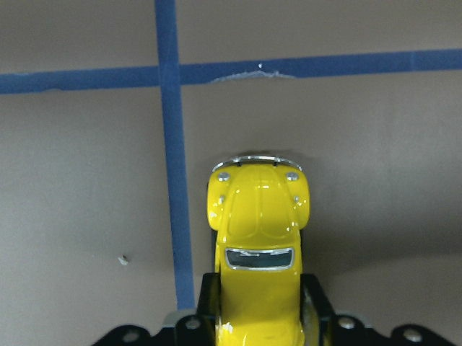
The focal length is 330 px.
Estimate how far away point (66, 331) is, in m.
0.187
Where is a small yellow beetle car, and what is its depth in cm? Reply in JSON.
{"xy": [258, 194], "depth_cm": 14.7}
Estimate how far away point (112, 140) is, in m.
0.172
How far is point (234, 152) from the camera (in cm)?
17.1
